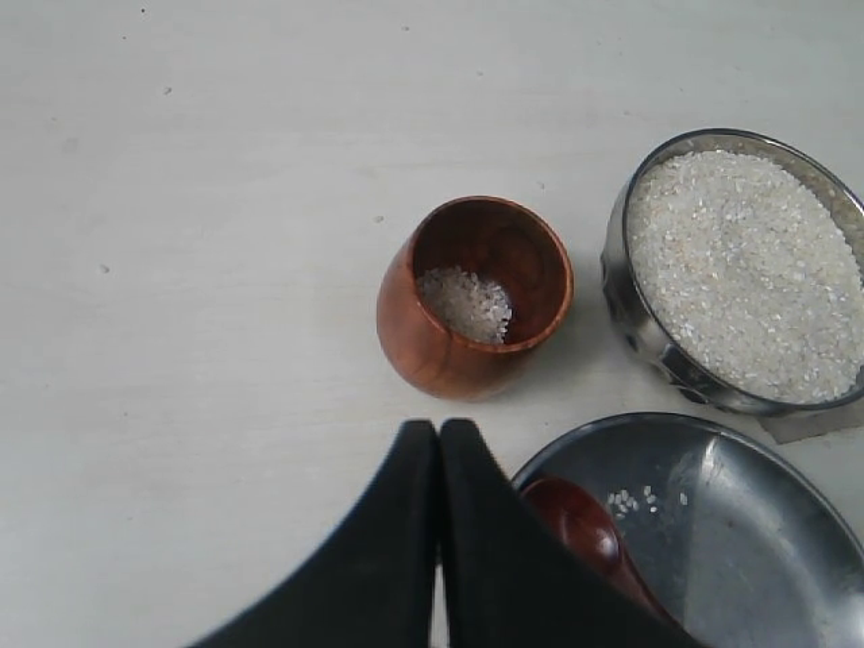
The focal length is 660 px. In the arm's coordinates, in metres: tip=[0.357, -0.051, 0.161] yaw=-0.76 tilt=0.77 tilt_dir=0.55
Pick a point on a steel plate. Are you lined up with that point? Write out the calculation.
Steel plate: pixel (753, 563)
Where the gripper would land if it went straight down: (328, 518)
Offset right in the picture ≈ 0.193 m
Offset up in the picture ≈ -0.016 m
Picture right, in the arm's axes = (cos(yaw), sin(yaw)) = (cos(-0.76), sin(-0.76)) = (0.725, -0.689)
Picture up, in the arm's axes = (-sin(yaw), cos(yaw)) = (0.689, 0.725)
Move = offset right × picture right + offset up × picture up = 0.193 × (0.725, -0.689) + (-0.016) × (0.689, 0.725) = (0.129, -0.145) m
Target = tip + move = (0.357, -0.051) + (0.129, -0.145) = (0.486, -0.196) m
Distance to move = √(0.129² + (-0.145)²) = 0.194 m
Lined up (within 0.02 m)? 0.194 ≥ 0.02, so no
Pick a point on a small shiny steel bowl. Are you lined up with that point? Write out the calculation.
Small shiny steel bowl: pixel (645, 336)
Where the gripper would land if it went straight down: (328, 518)
Offset right in the picture ≈ 0.124 m
Offset up in the picture ≈ 0.073 m
Picture right, in the arm's axes = (cos(yaw), sin(yaw)) = (cos(-0.76), sin(-0.76)) = (0.725, -0.689)
Picture up, in the arm's axes = (-sin(yaw), cos(yaw)) = (0.689, 0.725)
Move = offset right × picture right + offset up × picture up = 0.124 × (0.725, -0.689) + 0.073 × (0.689, 0.725) = (0.140, -0.033) m
Target = tip + move = (0.357, -0.051) + (0.140, -0.033) = (0.497, -0.084) m
Distance to move = √(0.140² + (-0.033)²) = 0.144 m
Lined up (within 0.02 m)? 0.144 ≥ 0.02, so no
